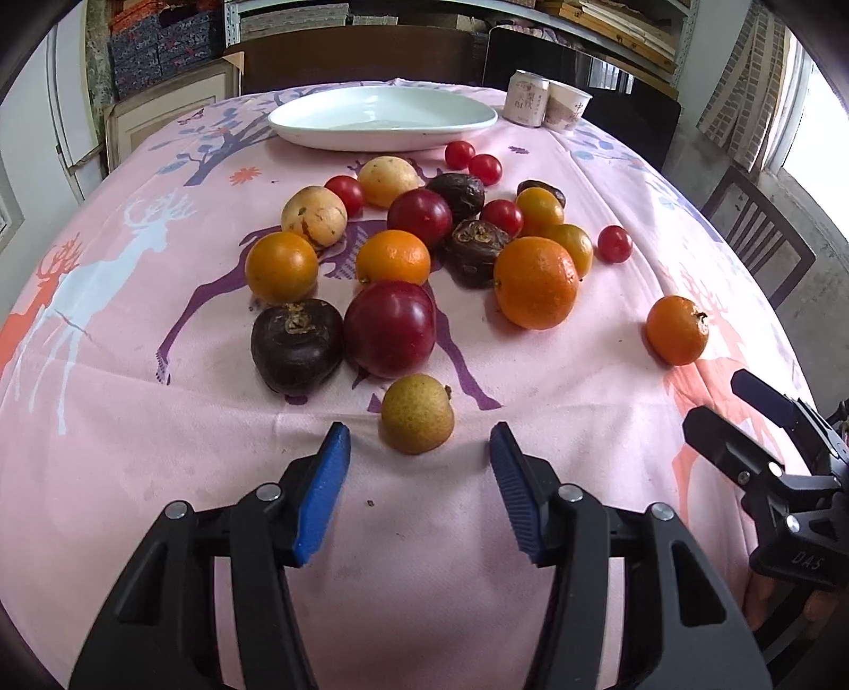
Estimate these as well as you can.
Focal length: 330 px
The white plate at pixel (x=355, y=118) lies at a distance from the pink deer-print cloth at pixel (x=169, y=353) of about 35 cm.
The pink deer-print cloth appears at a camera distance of 14 cm.
